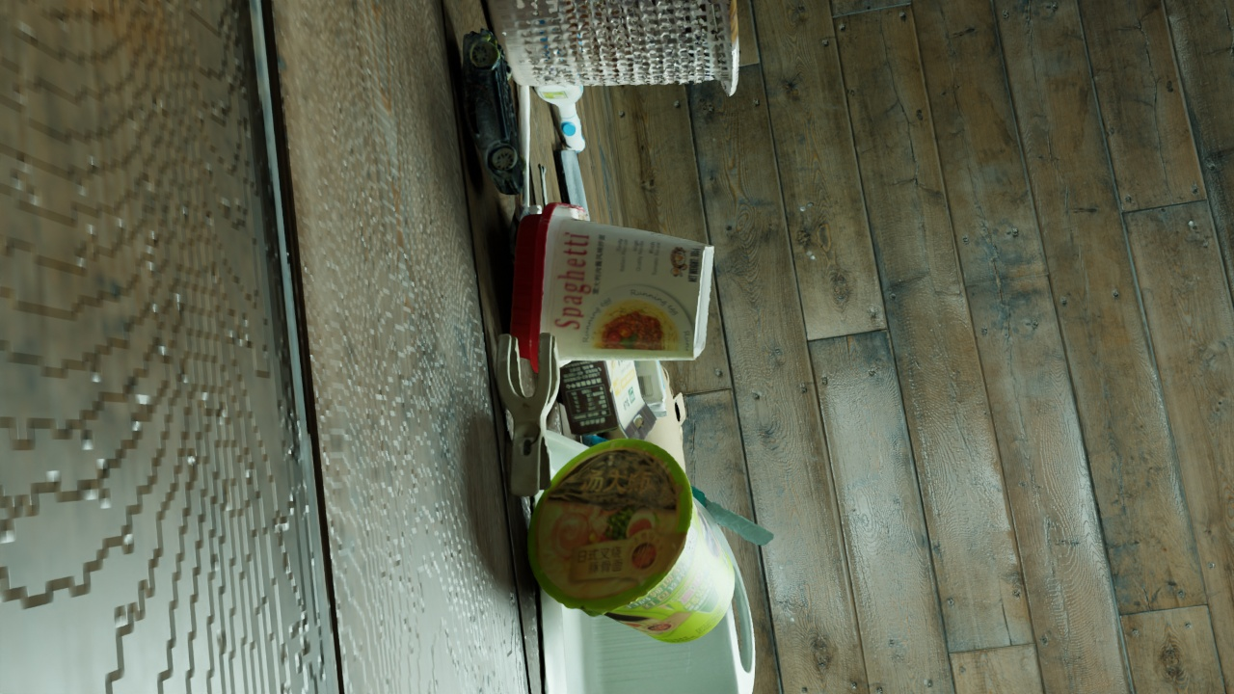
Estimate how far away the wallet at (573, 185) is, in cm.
106.9
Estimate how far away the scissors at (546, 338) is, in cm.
78.1
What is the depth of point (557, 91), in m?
0.969
